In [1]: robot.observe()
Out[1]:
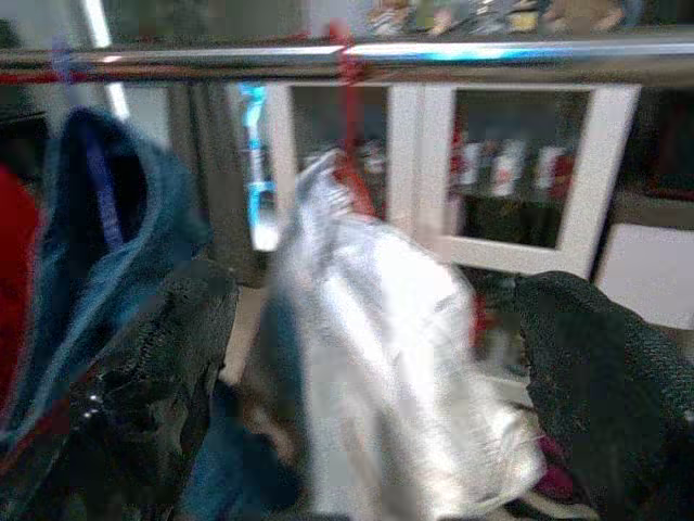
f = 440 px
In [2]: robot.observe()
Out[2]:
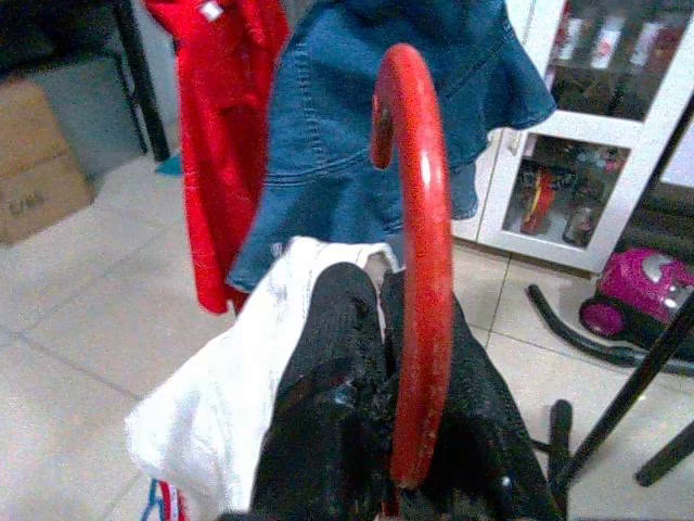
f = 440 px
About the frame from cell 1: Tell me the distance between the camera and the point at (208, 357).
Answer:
Approximately 9 centimeters
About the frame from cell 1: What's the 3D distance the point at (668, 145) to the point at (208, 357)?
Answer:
Approximately 96 centimeters
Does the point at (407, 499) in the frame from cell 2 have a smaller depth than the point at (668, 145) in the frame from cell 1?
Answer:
Yes
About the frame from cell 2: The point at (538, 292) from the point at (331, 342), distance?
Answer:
Approximately 121 centimeters
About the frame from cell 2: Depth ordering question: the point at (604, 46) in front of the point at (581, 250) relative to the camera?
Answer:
Yes
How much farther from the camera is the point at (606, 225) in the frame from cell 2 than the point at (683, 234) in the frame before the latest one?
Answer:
32 centimeters
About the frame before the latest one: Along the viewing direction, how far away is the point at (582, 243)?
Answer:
Approximately 86 centimeters
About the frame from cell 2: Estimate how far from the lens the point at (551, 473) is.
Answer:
Approximately 81 centimeters
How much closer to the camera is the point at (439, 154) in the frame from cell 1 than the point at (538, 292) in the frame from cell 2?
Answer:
28 centimeters
